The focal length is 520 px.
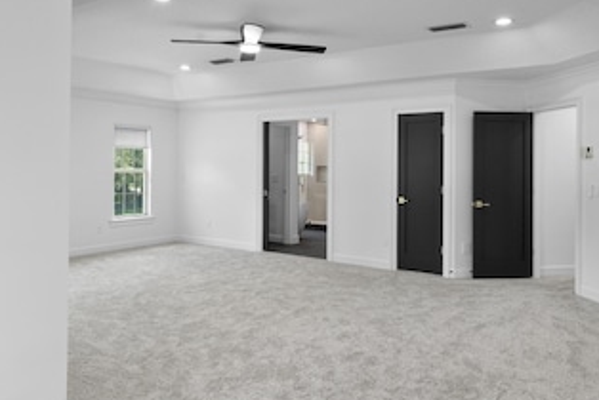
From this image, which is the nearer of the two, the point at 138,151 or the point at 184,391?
the point at 184,391

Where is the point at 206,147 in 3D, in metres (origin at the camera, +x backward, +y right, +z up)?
(-8.79, -1.56, 0.93)

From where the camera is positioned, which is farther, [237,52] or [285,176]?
[285,176]

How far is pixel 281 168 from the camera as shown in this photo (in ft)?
31.2

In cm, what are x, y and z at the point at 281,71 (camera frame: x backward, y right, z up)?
(-714, -25, 184)

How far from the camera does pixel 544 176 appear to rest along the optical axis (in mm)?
6668

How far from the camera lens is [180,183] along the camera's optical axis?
916 centimetres

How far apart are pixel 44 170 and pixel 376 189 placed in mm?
4981

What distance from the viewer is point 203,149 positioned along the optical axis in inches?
348

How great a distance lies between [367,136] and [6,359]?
210 inches

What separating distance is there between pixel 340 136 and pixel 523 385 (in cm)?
451

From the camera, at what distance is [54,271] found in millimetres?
2893

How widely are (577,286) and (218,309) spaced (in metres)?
3.78

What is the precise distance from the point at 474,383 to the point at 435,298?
6.94 ft

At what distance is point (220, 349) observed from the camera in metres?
4.13

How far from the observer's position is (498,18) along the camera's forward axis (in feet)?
15.4

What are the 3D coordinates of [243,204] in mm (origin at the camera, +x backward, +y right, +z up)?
(-8428, -892, -28)

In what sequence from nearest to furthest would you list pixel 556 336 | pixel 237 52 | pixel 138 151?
pixel 556 336 < pixel 237 52 < pixel 138 151

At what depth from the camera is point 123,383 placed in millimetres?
3505

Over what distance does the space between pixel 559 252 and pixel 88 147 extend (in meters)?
6.69

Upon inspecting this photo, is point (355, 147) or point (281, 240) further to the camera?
point (281, 240)

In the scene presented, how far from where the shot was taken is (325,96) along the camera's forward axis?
24.2 feet

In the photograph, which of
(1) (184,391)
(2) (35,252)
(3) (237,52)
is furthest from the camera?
(3) (237,52)
